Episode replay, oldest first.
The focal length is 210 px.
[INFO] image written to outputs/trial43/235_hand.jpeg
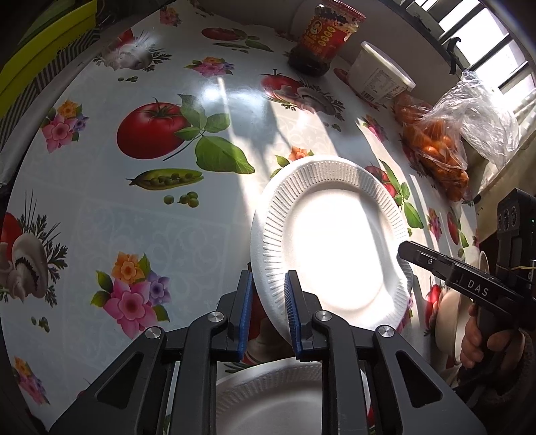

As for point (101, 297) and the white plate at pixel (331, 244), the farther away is the white plate at pixel (331, 244).
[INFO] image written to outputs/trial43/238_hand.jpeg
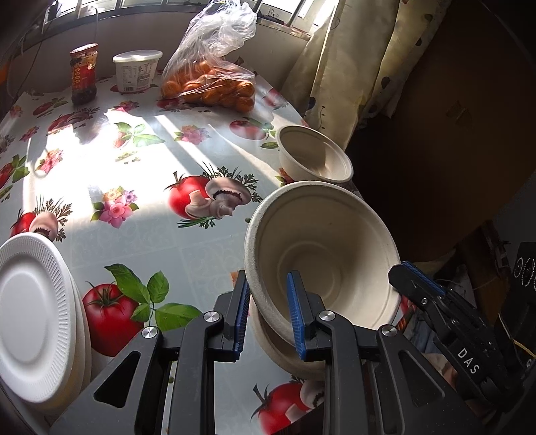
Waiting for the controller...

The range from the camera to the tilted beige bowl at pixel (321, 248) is 0.184 m.
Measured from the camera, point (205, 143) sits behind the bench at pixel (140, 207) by 0.092 m.
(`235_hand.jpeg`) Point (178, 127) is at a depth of 0.153 m.
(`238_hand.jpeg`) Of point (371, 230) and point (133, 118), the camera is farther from point (133, 118).
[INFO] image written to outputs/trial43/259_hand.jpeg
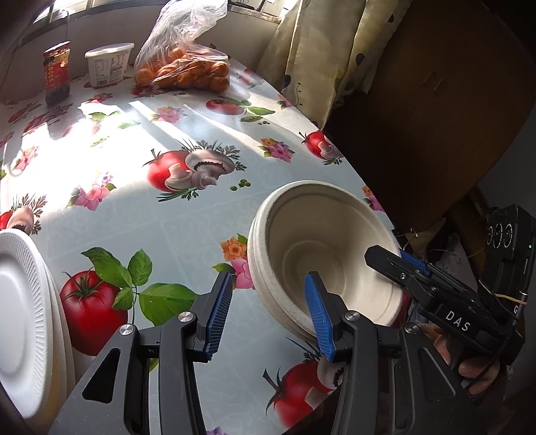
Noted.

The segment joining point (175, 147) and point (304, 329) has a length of 0.235 m.
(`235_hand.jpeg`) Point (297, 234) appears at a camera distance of 0.151 m.
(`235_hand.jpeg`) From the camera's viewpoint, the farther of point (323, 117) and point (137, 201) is point (323, 117).
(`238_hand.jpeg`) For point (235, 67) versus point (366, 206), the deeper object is point (235, 67).
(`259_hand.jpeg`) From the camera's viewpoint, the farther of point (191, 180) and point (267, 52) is point (267, 52).
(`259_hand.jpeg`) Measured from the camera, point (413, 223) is 0.776 m away.
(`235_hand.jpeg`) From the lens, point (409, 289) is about 0.164 m away.
